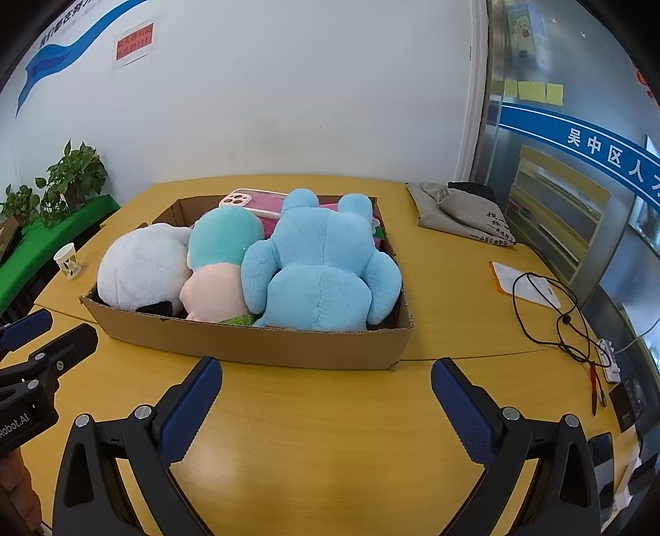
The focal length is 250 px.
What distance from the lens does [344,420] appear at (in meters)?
0.231

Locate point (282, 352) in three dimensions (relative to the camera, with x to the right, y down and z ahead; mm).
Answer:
(-45, 70, 246)

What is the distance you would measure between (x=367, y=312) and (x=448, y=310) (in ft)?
0.576

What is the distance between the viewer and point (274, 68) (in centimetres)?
57.8

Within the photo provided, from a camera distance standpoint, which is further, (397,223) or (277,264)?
(397,223)

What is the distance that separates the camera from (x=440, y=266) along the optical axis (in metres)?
0.444

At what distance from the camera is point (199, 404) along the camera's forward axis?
0.281ft

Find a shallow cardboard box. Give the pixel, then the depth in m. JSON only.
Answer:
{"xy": [264, 344], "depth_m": 0.235}

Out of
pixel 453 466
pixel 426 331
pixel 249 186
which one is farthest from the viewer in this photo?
pixel 249 186

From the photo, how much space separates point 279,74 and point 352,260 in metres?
0.752

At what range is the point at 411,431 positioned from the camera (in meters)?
0.221

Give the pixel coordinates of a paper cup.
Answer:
(68, 260)

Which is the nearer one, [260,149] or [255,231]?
[255,231]

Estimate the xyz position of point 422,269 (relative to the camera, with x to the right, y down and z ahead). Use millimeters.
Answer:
(168, -24, 434)

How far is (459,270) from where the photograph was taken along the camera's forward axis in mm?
438

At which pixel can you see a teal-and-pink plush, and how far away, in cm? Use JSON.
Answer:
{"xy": [218, 264], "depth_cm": 24.3}

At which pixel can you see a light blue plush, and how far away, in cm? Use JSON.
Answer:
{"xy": [322, 268], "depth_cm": 24.0}

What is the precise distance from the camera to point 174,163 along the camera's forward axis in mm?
737

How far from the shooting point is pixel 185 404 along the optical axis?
0.246ft

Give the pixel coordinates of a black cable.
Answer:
(566, 319)

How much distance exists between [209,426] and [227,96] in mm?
884

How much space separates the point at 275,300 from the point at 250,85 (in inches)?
30.50

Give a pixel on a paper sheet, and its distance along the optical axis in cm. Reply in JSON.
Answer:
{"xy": [519, 283], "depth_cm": 41.9}
